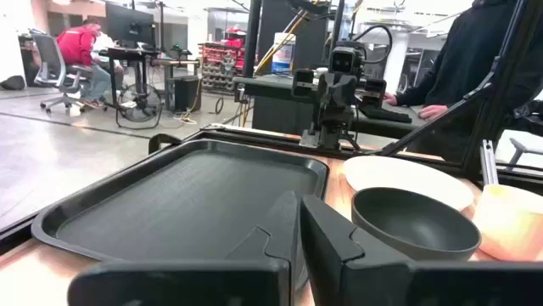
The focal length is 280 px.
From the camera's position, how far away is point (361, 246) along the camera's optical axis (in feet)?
0.210

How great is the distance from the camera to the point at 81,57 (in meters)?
3.981

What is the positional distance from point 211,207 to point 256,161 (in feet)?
0.729

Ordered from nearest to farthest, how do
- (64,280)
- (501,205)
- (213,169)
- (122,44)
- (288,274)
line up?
(288,274), (64,280), (501,205), (213,169), (122,44)

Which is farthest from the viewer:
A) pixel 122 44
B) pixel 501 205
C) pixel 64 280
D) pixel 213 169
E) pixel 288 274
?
pixel 122 44

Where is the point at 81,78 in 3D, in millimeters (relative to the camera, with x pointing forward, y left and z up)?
(3967, 2802, 1124)

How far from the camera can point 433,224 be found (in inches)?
15.46

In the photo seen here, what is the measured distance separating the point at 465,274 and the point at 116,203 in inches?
20.15

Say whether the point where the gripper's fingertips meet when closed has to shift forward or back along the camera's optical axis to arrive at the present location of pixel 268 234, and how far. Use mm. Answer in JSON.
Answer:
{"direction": "back", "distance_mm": 39}

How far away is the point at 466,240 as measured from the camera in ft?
1.112

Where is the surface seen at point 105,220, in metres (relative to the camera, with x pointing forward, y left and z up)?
(0.407, 0.251, -0.097)

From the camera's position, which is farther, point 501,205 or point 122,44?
point 122,44

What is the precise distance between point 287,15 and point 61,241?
220.2 cm

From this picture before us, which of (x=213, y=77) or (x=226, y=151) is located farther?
(x=213, y=77)

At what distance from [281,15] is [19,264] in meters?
2.228

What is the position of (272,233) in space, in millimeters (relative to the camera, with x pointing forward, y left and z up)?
(71, 0, -20)

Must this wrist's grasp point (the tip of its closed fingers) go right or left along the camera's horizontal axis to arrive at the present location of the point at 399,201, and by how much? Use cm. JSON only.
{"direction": "right", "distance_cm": 18.6}

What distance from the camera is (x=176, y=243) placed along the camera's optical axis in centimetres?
37.3

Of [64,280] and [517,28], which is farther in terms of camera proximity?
[517,28]

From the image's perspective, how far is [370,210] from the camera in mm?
417

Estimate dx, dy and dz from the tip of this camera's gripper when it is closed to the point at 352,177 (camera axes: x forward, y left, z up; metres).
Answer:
(0.542, -0.176, -0.032)

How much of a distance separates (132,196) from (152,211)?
6.5 cm

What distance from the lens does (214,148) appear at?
28.36 inches

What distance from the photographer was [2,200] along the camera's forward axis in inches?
71.79

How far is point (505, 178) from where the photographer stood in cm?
79.2

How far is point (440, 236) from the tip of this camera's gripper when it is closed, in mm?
356

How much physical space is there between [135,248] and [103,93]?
453.1 centimetres
